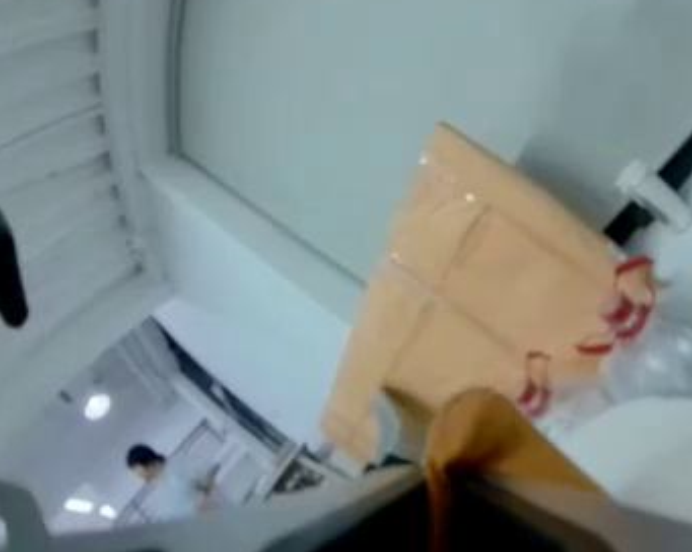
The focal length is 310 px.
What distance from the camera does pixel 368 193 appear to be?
1.135 meters

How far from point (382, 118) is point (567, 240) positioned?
0.695 meters

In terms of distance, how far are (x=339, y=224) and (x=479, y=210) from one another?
0.740 meters

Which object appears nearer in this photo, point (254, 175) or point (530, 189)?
point (530, 189)

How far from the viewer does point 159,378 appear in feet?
20.388

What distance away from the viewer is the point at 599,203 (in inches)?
24.68

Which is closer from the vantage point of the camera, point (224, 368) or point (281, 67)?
point (281, 67)

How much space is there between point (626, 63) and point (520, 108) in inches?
11.31

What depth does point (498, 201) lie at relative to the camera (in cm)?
60.3

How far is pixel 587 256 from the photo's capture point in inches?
19.86

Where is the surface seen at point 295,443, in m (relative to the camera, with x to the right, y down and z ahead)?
(-0.445, 1.252, 2.189)

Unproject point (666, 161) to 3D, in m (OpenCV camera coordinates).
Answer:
(0.739, -0.325, 0.465)

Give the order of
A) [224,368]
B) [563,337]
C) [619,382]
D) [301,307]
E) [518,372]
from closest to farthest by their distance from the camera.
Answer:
[619,382]
[563,337]
[518,372]
[301,307]
[224,368]

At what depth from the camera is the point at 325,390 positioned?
175.0 centimetres

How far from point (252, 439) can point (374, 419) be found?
5.506 m

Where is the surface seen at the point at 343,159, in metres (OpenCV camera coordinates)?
(-0.019, -0.425, 1.126)

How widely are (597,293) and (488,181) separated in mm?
352

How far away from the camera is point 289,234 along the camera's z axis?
5.027 feet

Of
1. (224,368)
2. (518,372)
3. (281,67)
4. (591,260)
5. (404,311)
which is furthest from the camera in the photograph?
(224,368)

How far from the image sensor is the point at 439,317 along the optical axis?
2.856 feet

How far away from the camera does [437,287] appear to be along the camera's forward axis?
0.824 meters

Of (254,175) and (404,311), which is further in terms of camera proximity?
(254,175)

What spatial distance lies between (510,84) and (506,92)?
24mm
